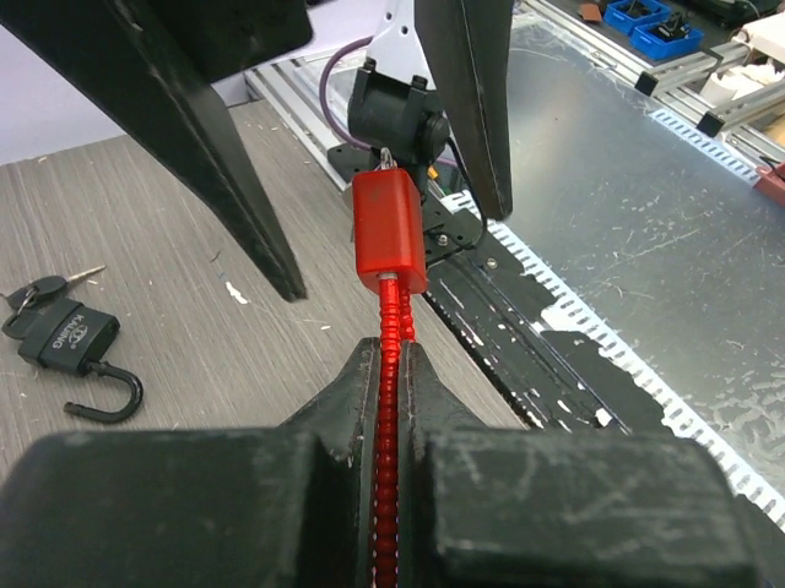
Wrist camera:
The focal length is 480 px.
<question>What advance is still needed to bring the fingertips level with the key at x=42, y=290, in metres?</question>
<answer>0.180 m.</answer>
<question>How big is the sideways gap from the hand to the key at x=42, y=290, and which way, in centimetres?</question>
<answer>30.0 cm to the left.</answer>
